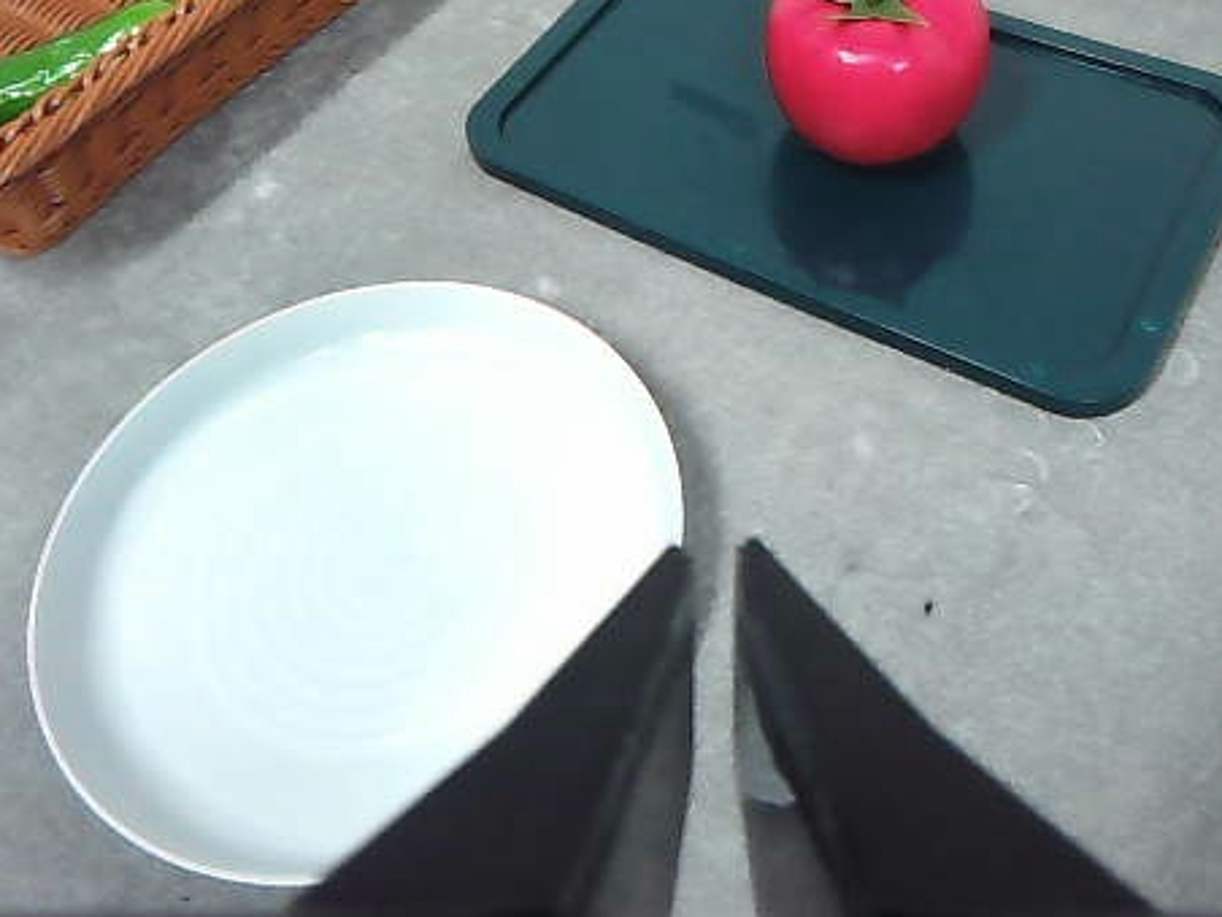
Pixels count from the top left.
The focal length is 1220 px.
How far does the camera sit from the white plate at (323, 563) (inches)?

approx. 14.2 inches

